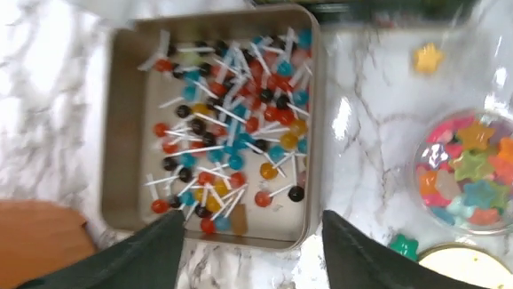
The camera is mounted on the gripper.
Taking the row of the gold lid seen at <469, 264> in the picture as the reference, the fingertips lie above it.
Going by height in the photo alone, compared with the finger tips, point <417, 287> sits lower.
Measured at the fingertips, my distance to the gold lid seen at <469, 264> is 201 mm.
